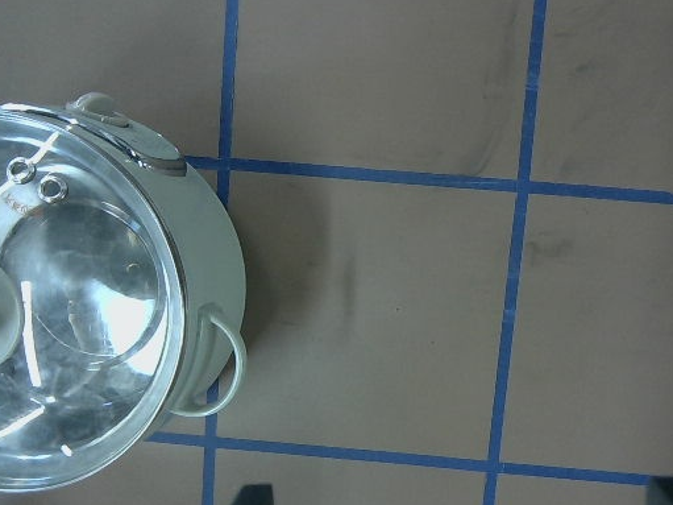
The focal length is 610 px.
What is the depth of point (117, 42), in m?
0.487
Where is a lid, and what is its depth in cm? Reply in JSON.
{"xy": [83, 286], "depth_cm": 45.1}
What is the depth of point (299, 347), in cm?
51.4
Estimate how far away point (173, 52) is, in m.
0.487
